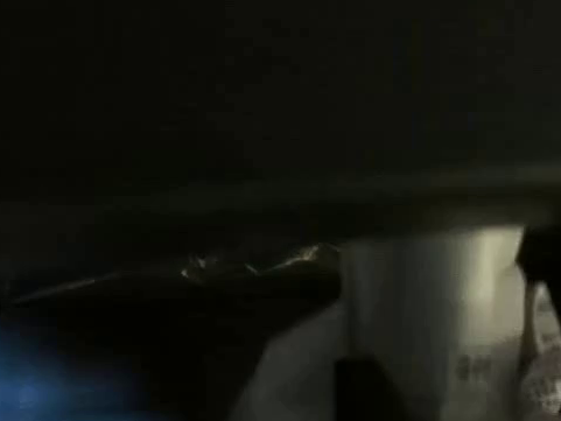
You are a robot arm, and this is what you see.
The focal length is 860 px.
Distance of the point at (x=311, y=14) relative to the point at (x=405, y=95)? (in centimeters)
0.7 cm
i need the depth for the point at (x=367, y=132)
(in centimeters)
5.2 cm
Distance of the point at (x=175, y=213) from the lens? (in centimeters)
5.0 cm
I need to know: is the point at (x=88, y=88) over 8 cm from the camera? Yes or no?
No
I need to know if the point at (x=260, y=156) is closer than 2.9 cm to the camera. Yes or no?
No
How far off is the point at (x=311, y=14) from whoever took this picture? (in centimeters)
5.1 cm
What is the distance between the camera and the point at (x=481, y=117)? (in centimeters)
5.3 cm
